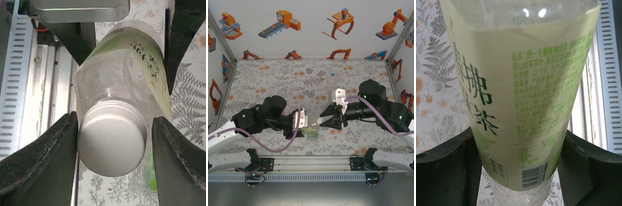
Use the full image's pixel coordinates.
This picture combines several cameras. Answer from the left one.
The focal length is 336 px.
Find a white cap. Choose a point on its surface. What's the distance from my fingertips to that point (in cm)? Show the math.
Where the fingertips would meet: pixel (114, 122), depth ≈ 14.9 cm
White cap: pixel (112, 140), depth ≈ 14.0 cm
Forward = object depth - fingertip depth = 14.0 - 14.9 = -0.9 cm
Right of the fingertips ≈ -0.1 cm
Down from the fingertips ≈ 0.6 cm
Total distance = sqrt(forward^2 + right^2 + down^2) = sqrt((-0.9)^2 + (-0.1)^2 + 0.6^2) = 1.1 cm
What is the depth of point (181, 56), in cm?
24.2
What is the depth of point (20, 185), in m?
0.071
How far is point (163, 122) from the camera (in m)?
0.131
